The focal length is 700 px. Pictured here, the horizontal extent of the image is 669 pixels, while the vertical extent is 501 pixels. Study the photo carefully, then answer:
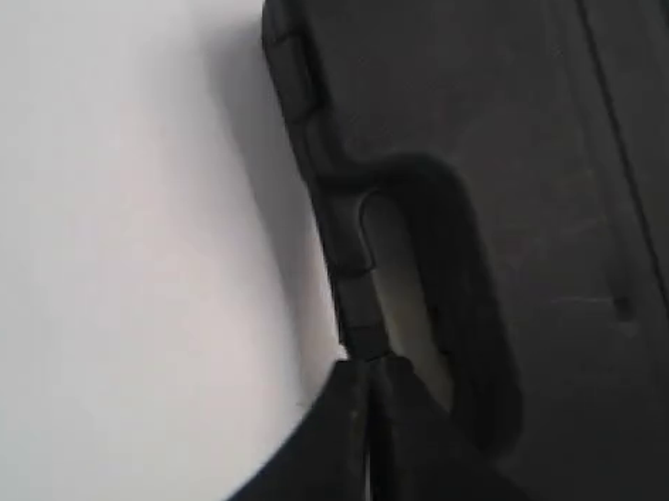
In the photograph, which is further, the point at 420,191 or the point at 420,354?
the point at 420,354

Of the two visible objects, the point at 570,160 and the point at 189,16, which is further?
the point at 189,16

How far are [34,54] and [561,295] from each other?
0.216 m

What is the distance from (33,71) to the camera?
273 mm

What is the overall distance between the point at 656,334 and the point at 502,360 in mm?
60

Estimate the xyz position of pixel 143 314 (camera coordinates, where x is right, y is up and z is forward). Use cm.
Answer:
(-7.3, -2.5, 27.1)

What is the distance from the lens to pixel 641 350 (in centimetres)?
24.7

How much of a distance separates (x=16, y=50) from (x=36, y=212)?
6.3 cm

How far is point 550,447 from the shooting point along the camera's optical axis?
23.4 centimetres

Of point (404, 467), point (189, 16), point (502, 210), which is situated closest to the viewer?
point (404, 467)

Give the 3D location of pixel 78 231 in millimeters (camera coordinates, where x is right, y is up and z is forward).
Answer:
(-96, 7, 270)

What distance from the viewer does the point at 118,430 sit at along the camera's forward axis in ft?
0.869

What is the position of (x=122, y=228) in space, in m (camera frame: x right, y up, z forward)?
(-0.081, 0.008, 0.273)

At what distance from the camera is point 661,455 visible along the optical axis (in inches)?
9.63

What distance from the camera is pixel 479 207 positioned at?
9.39 inches

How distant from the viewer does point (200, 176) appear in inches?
11.07

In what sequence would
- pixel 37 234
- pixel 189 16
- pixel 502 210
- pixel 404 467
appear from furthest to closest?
pixel 189 16 > pixel 37 234 > pixel 502 210 > pixel 404 467

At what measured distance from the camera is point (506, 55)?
9.83 inches

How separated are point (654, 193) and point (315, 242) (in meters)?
0.132

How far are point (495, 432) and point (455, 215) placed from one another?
0.251ft

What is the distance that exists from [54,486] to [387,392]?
201 millimetres

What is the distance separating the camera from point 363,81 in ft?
0.782

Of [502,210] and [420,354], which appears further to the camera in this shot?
[420,354]
